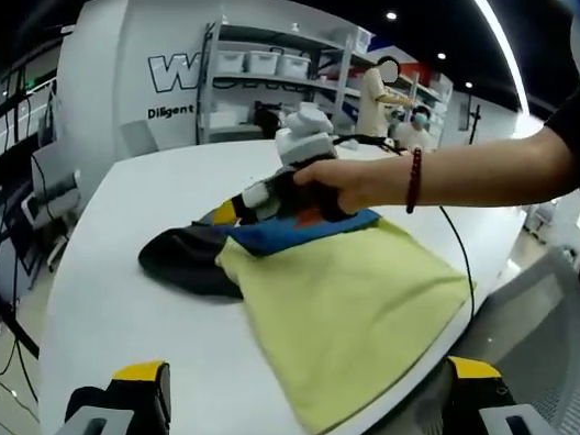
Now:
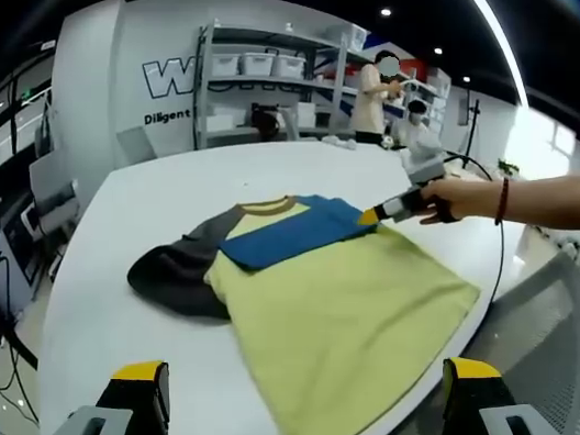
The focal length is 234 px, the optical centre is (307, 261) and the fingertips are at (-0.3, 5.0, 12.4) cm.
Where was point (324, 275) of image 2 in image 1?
[329, 261]
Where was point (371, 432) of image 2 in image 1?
[376, 407]
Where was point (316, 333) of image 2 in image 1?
[324, 313]
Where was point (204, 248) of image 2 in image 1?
[215, 233]
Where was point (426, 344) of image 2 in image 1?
[425, 328]
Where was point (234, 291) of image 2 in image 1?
[245, 273]
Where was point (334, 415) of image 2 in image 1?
[342, 389]
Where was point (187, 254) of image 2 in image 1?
[198, 237]
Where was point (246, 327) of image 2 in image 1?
[258, 307]
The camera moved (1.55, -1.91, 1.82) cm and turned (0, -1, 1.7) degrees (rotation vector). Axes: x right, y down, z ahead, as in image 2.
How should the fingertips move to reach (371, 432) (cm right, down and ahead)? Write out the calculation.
In image 1: (376, 407)
Lens distortion: too large to triangulate
Depth ~ 16.5 cm
Right of the camera ~ 5.9 cm
Down from the camera ~ 15.6 cm
From the fingertips = (right, down, depth) - fingertips = (5.9, 15.6, 16.5) - (-0.3, 5.0, 12.4) = (6.2, 10.6, 4.1) cm
Between the fingers? no
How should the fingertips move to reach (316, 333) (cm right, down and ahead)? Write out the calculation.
In image 1: (324, 313)
Lens distortion: small
Corrected for the turn = (324, 313) rotated by (0, 1, -1.7) degrees = (330, 312)
Shift in y = 312 - 333 = -21 px
Pixels from centre = 312 - 261 = 51 px
Depth = (focal length * move down - pixels from centre * move ahead) / shift = (234 * (-1.91) - 51 * 1.82) / (-21) = (-446.94 - 92.82) / (-21) = -539.76 / (-21) = 25.7 cm
Right of the camera ~ 1.1 cm
Down from the camera ~ 8.2 cm
From the fingertips = (right, down, depth) - fingertips = (1.1, 8.2, 25.7) - (-0.3, 5.0, 12.4) = (1.4, 3.2, 13.3) cm
Between the fingers? no
